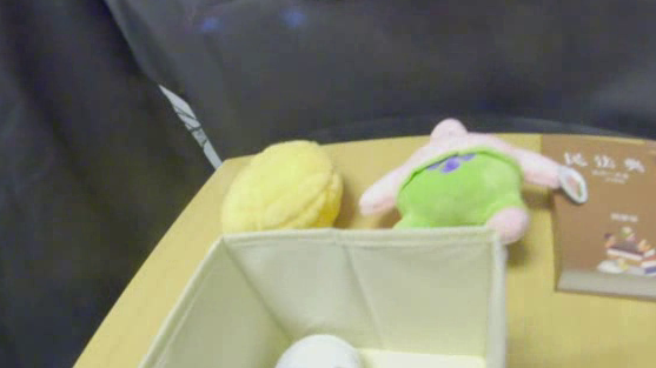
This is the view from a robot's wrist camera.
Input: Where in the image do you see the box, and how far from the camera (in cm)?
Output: (203, 347), 21.5 centimeters
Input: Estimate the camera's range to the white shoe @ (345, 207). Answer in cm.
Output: I can't spot any white shoe.
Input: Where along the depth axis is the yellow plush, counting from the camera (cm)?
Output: 46.1 centimeters
